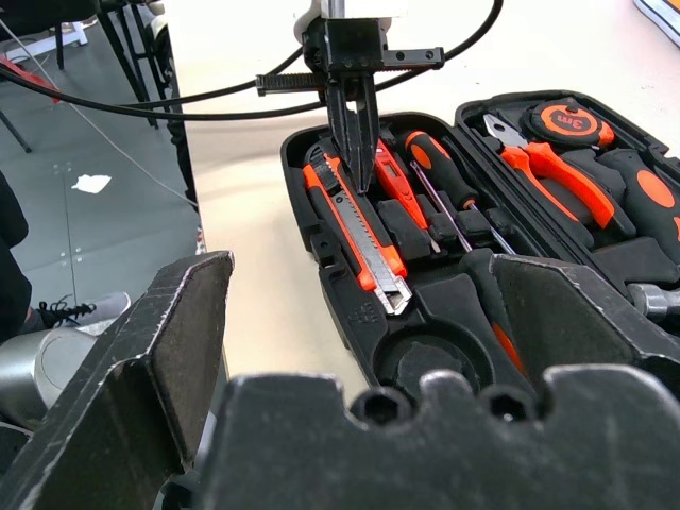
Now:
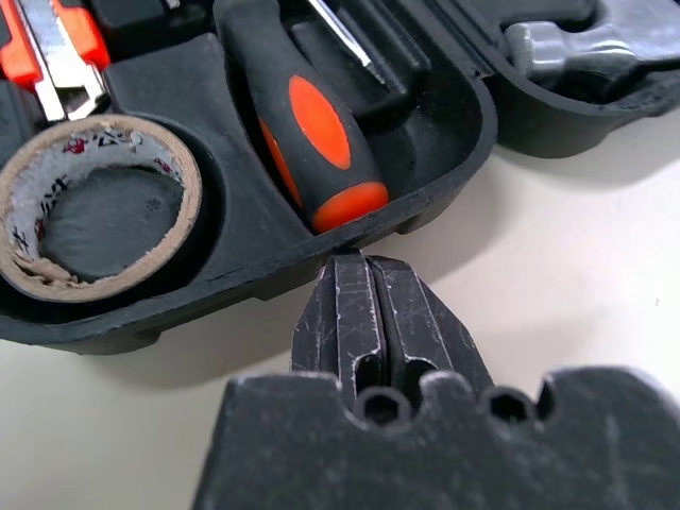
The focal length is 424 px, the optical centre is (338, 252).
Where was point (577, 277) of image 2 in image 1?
out of view
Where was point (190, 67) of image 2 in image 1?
[458, 291]
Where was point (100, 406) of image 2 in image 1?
hidden
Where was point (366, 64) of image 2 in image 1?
hidden
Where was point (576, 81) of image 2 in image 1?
[674, 320]
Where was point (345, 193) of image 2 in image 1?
hidden
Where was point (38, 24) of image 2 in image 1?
[368, 255]
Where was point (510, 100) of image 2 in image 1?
hidden
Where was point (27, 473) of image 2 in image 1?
out of view
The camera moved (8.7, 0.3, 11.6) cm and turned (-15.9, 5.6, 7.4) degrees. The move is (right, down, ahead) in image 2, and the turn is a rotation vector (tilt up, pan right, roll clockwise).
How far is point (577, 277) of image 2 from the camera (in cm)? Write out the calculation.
In image 1: out of view, so can't triangulate
Depth by eye ≈ 12.6 cm
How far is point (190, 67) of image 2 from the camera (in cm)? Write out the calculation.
In image 1: (458, 291)
Lens distortion: small
Without the rotation = (458, 291) rotated by (15.9, -5.6, -7.4) degrees = (412, 160)
Disparity in x = 412 - 190 = 222 px
Pixels from centre = 412 - 338 = 74 px
Depth = (focal length × move right - pixels from centre × move ahead) / disparity = (424 × 8.7 - 74 × 11.6) / 222 = (3688.8 - 858.4) / 222 = 2830.4 / 222 = 12.7 cm
